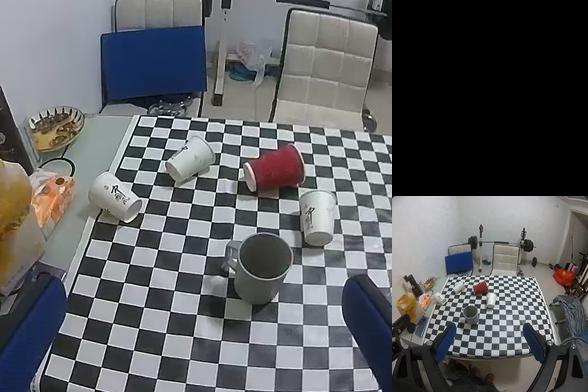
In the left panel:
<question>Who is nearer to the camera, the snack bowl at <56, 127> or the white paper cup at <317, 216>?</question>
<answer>The white paper cup.</answer>
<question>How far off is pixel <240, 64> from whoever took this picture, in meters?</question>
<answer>Around 2.401 meters.</answer>
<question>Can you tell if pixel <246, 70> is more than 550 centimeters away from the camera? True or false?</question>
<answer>False.</answer>
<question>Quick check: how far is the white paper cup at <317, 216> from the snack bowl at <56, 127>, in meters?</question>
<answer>Around 0.671 meters.</answer>
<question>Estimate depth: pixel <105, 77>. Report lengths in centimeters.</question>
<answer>Around 139.9 centimeters.</answer>
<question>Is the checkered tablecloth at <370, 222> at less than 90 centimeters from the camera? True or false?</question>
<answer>True.</answer>
